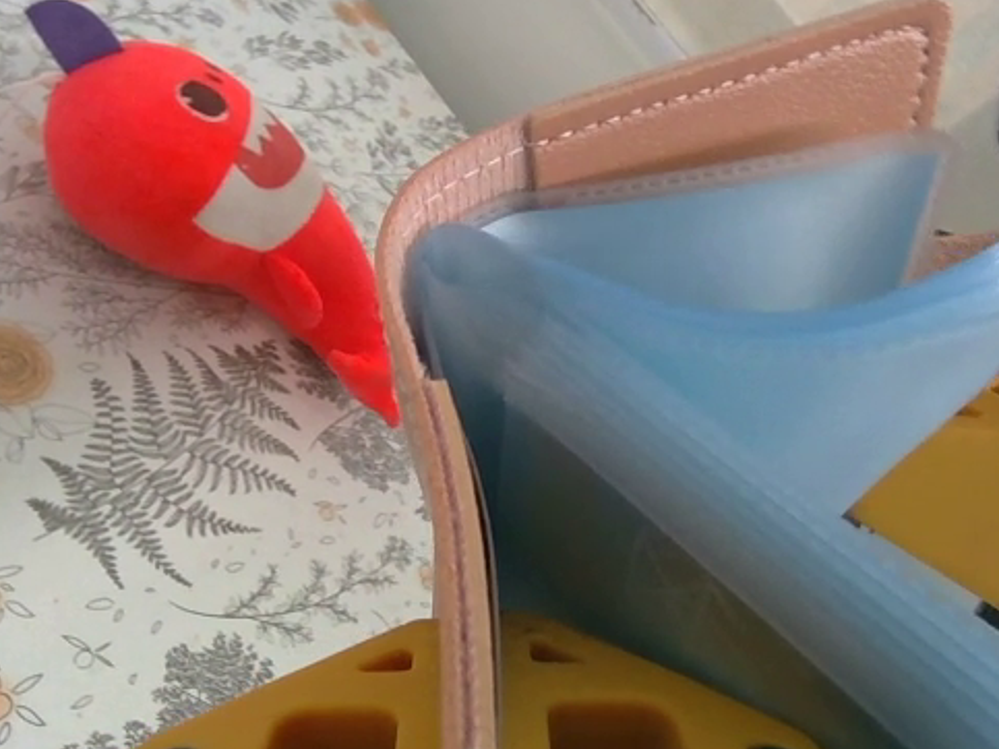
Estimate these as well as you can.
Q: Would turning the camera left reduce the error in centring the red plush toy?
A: Yes.
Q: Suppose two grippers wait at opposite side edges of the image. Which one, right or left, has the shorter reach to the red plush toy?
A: Left.
